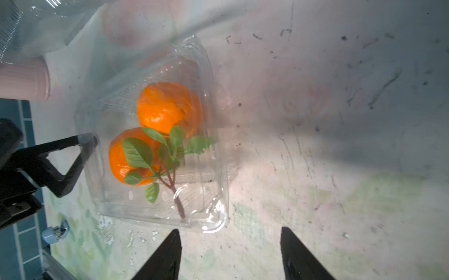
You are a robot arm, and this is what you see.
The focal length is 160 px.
Does aligning the hand with the container @ (208, 214) involve moving right? Reply YES or NO.
Answer: NO
How far does the hand need to go straight ahead to be even with the container @ (208, 214)? A rough figure will do. Spell it out.
Answer: Seventy-seven millimetres
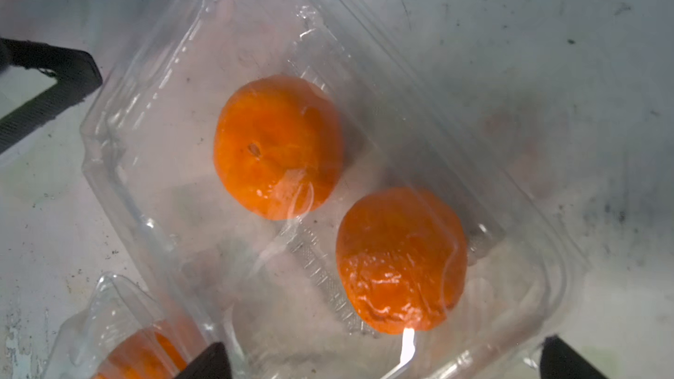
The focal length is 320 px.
Does aligning the hand with the orange @ (277, 142) involve moving right? Reply YES or NO.
Answer: NO
How far does the hand need to go straight ahead to be even with the orange @ (277, 142)? A rough figure will do. Spell it out.
Answer: Sixty-two millimetres
